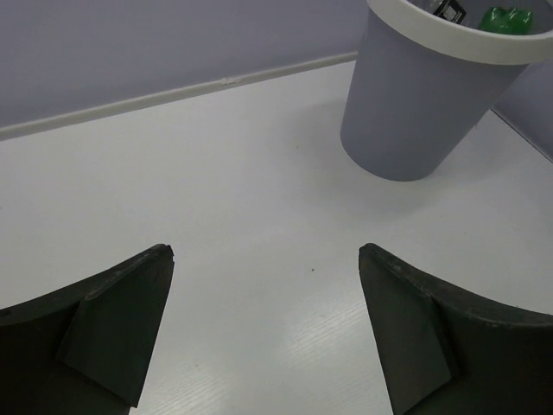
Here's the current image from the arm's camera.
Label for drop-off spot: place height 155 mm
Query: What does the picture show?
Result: A robot gripper's two dark fingers are over a white surface with grey walls, and a grey container with a pale rim holding a few items stands at the upper right.
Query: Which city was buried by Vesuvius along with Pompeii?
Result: Herculaneum was also buried by the eruption of Vesuvius in AD 79.
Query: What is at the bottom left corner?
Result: It is one of the gripper's dark fingers.
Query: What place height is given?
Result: 155 mm
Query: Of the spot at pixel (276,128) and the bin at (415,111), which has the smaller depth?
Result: the bin at (415,111)
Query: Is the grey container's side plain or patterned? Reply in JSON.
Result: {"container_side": "plain"}
